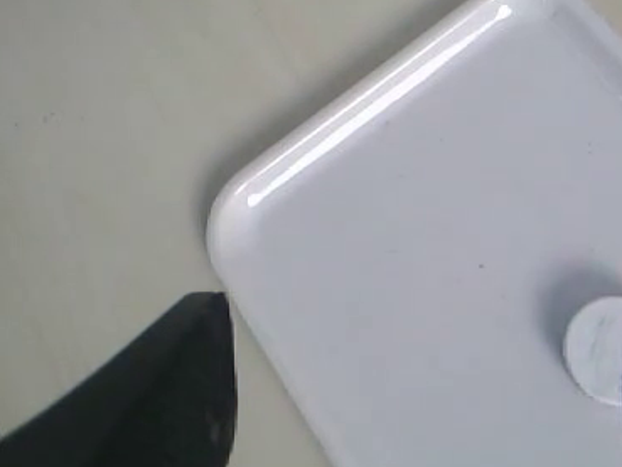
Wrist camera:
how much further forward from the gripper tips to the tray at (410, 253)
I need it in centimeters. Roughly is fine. About 21 cm.
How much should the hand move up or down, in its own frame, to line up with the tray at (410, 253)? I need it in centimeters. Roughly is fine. Down 10 cm.
